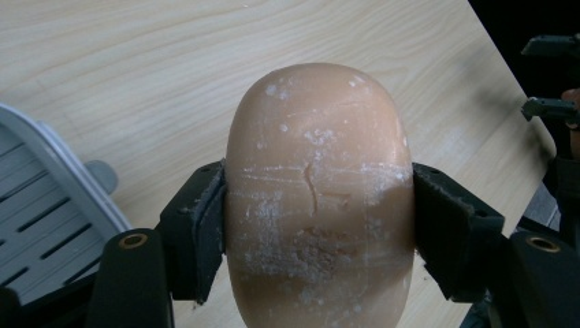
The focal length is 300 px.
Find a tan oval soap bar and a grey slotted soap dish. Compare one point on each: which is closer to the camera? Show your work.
Tan oval soap bar: at (319, 168), depth ≈ 7.9 cm
Grey slotted soap dish: at (60, 216), depth ≈ 16.3 cm
Comparison: 7.9 < 16.3
Closer: tan oval soap bar
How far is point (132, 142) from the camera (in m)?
0.199
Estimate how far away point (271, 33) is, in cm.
27.1
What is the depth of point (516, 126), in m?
0.425
